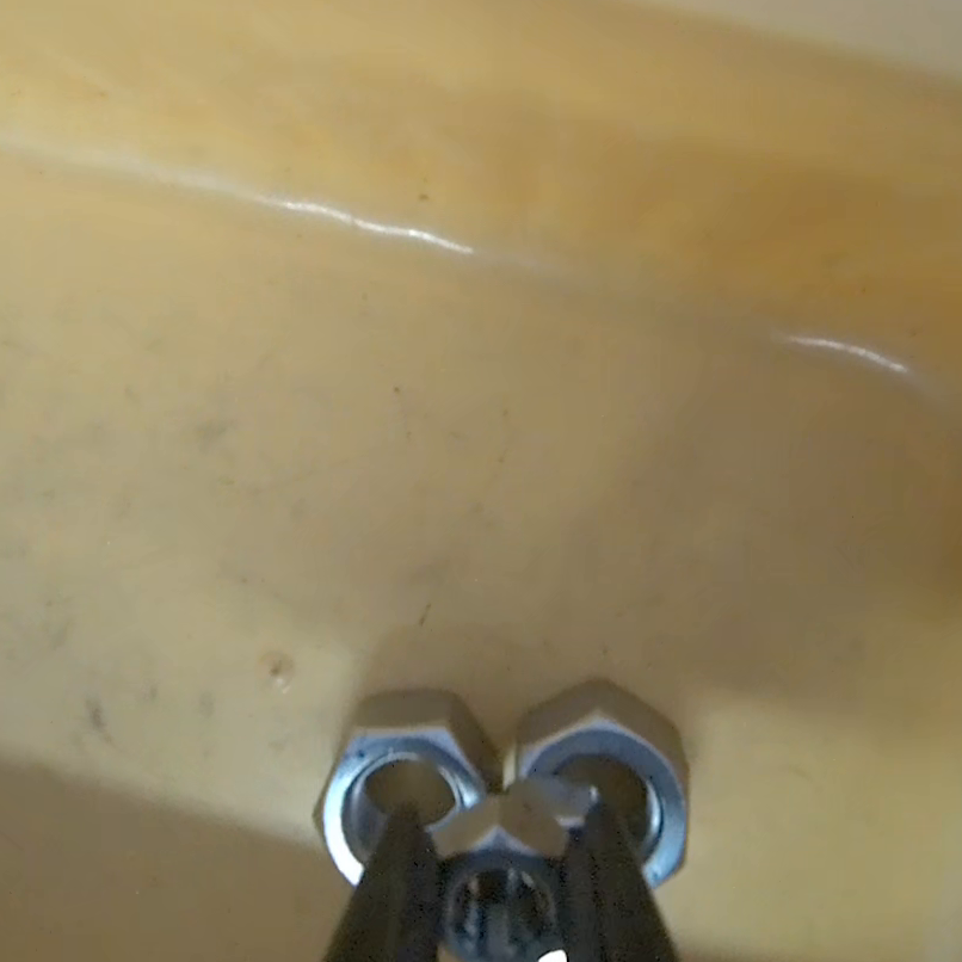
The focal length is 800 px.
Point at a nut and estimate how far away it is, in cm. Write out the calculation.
Position in the image: (407, 727)
Endpoints: (316, 816), (476, 722)
Size in the image = √((476 − 316)² + (816 − 722)²) = 186 px
True size ≈ 2.6 cm
Depth = focal length × true size / size in the image = 800 × 2.6 / 186 = 11.2 cm
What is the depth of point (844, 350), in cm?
11.4
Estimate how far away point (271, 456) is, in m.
0.12
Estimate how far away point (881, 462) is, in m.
0.11
